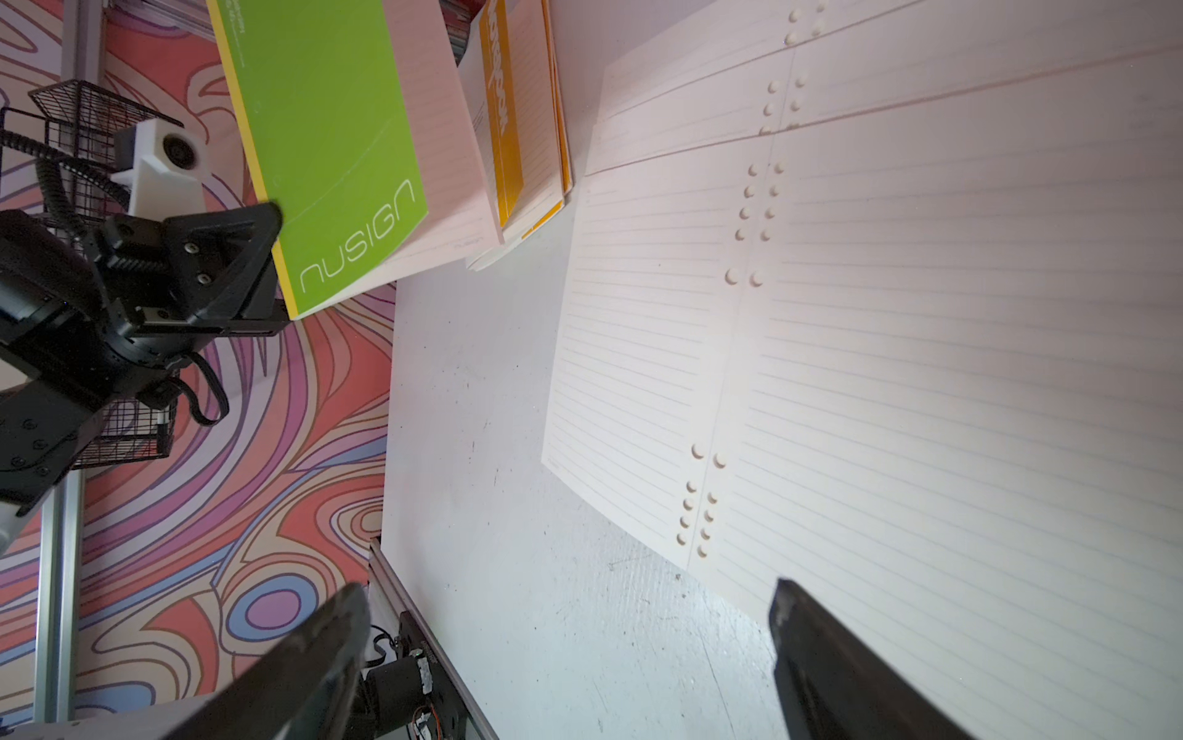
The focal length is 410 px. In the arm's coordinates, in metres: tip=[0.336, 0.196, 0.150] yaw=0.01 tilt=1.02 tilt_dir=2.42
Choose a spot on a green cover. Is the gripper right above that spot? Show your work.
Green cover: at (314, 75)
Spot straight below the gripper: (818, 527)
Gap right in the picture ≈ -0.180 m
Gap up in the picture ≈ 0.225 m
Picture right, in the arm's axes = (cos(yaw), sin(yaw)) = (cos(0.01), sin(0.01)) = (1.000, 0.010)
Picture up, in the arm's axes = (-sin(yaw), cos(yaw)) = (-0.010, 1.000)
Move = gap right × picture right + gap up × picture up = -0.180 × (1.000, 0.010) + 0.225 × (-0.010, 1.000) = (-0.182, 0.223) m
New position = tip + move = (0.336, 0.196) + (-0.182, 0.223) = (0.154, 0.419) m
Length of the move = √((-0.182)² + 0.223²) = 0.288 m
Lined up (within 0.02 m)? 0.288 ≥ 0.02, so no
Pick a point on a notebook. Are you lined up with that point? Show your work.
Notebook: at (869, 389)
Spot straight below the gripper: (818, 527)
Gap right in the picture ≈ 0.025 m
Gap up in the picture ≈ 0.055 m
Picture right, in the arm's axes = (cos(yaw), sin(yaw)) = (cos(0.01), sin(0.01)) = (1.000, 0.010)
Picture up, in the arm's axes = (-sin(yaw), cos(yaw)) = (-0.010, 1.000)
Move = gap right × picture right + gap up × picture up = 0.025 × (1.000, 0.010) + 0.055 × (-0.010, 1.000) = (0.024, 0.055) m
New position = tip + move = (0.336, 0.196) + (0.024, 0.055) = (0.360, 0.251) m
Length of the move = √(0.024² + 0.055²) = 0.060 m
Lined up (within 0.02 m)? 0.060 ≥ 0.02, so no
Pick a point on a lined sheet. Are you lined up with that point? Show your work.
Lined sheet: at (951, 433)
Spot straight below the gripper: (818, 527)
Gap right in the picture ≈ 0.047 m
Gap up in the picture ≈ 0.039 m
Picture right, in the arm's axes = (cos(yaw), sin(yaw)) = (cos(0.01), sin(0.01)) = (1.000, 0.010)
Picture up, in the arm's axes = (-sin(yaw), cos(yaw)) = (-0.010, 1.000)
Move = gap right × picture right + gap up × picture up = 0.047 × (1.000, 0.010) + 0.039 × (-0.010, 1.000) = (0.047, 0.039) m
New position = tip + move = (0.336, 0.196) + (0.047, 0.039) = (0.383, 0.235) m
Length of the move = √(0.047² + 0.039²) = 0.061 m
Lined up (within 0.02 m)? 0.061 ≥ 0.02, so no
